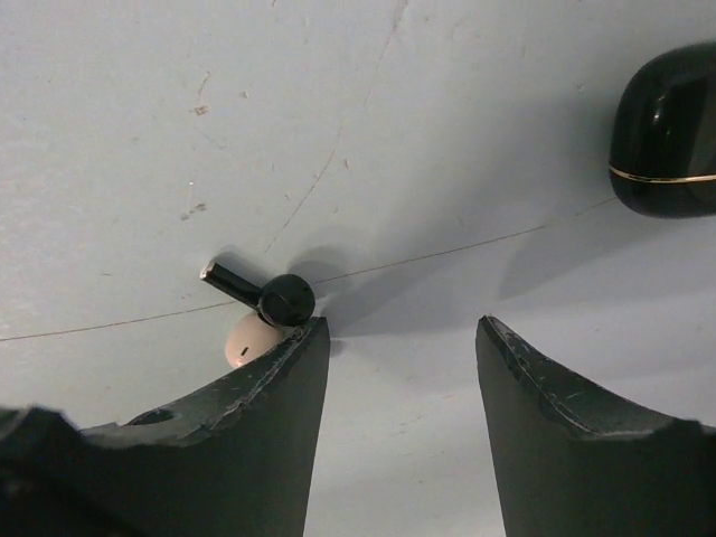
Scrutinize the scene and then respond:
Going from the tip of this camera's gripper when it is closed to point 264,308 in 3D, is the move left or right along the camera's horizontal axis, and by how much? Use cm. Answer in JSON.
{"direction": "left", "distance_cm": 4.0}

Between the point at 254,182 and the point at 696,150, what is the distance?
112mm

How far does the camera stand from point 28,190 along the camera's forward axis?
0.413 ft

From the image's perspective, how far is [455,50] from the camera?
4.59 inches

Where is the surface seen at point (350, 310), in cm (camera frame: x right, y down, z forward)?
(-0.2, 1.3, 15.2)

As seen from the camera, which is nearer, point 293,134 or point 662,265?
point 293,134

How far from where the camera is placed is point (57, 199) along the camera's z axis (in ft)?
0.418

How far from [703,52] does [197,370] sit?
0.168 m

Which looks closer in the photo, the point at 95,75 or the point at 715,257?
the point at 95,75

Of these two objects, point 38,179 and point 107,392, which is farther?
point 107,392

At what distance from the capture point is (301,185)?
13.0cm

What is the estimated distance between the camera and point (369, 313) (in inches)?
6.01

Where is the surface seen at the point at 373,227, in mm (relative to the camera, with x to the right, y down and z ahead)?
(5, -12, 138)

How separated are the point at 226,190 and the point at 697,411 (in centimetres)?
20.8

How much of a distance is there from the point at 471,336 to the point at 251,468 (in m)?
0.102

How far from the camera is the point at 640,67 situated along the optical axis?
0.122 meters

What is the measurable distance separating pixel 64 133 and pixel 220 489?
0.097m

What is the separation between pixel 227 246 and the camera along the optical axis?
13.8 centimetres

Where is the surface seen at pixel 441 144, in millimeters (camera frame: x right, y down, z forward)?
(23, -33, 128)

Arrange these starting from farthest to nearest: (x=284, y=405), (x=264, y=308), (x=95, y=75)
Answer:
(x=264, y=308)
(x=95, y=75)
(x=284, y=405)

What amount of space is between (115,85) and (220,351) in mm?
80

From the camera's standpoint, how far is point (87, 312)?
14.4cm

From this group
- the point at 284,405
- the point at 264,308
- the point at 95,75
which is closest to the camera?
the point at 284,405

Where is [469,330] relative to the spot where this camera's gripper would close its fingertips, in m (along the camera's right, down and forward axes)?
(0.024, 0.003, 0.011)

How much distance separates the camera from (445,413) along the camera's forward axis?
178mm

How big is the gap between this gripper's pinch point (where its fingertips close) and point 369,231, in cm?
3.2

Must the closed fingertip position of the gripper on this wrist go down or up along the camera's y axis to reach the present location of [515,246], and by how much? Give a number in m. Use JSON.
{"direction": "up", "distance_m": 0.025}
